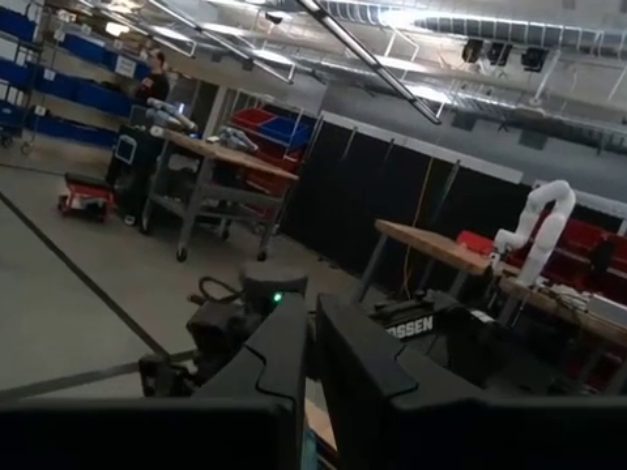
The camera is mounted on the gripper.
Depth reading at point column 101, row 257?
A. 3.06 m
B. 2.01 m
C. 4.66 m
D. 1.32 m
A.
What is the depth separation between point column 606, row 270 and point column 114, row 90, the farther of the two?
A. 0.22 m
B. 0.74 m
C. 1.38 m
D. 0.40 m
C.
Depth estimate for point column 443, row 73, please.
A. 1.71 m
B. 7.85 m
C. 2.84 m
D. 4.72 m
D.
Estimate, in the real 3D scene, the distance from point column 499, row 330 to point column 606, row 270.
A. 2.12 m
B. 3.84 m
B.
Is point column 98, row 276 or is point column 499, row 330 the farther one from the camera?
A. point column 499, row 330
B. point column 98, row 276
B.
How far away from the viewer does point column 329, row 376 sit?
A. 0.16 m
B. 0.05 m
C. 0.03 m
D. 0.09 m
D.
